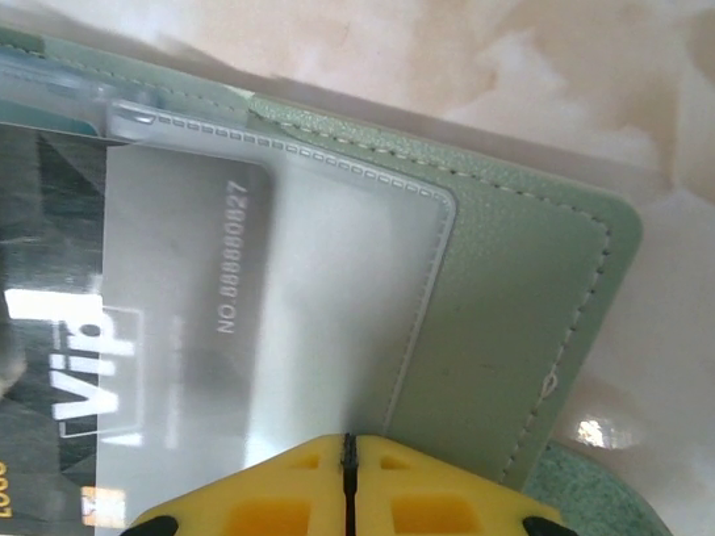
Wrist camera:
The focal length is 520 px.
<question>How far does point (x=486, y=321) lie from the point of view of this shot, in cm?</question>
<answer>Point (x=486, y=321) sits about 7.7 cm away.</answer>
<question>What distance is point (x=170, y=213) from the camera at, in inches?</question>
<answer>Somewhere near 3.1 in.</answer>
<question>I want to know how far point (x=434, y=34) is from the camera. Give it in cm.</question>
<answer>7.1 cm from the camera.</answer>
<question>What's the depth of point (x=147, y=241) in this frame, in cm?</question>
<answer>I'd estimate 8.0 cm.</answer>
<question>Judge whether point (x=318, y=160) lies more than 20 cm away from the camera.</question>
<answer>No.</answer>
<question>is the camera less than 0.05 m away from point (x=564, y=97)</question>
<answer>No.</answer>
